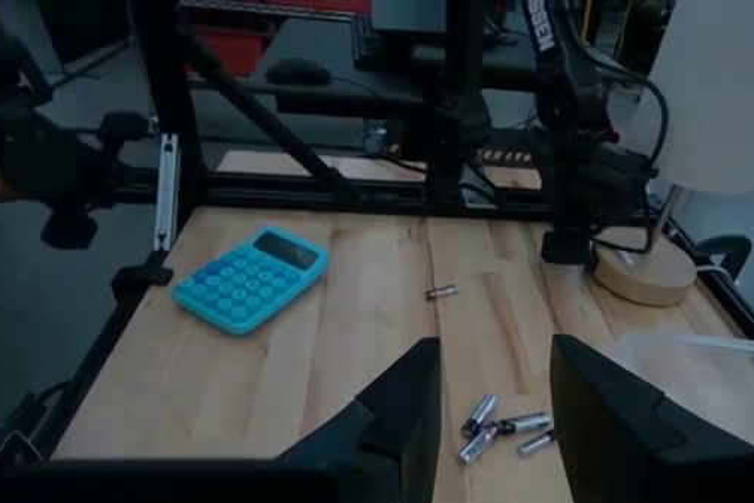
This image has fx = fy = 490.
Q: Is the silver battery seen at [483, 441] within 700 mm of the gripper's fingertips, taking the shortest straight path? Yes or no?
A: Yes.
Q: Left or right: which lateral move takes the gripper away from the black-and-silver battery seen at [488, 402]?
A: Left.
